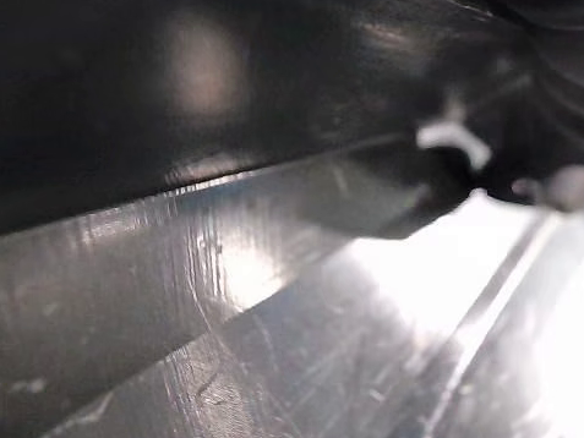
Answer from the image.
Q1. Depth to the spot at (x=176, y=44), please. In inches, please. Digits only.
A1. 1.9

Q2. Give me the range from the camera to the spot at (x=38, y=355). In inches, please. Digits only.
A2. 2.3

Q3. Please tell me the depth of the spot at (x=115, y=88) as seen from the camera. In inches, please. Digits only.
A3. 1.9

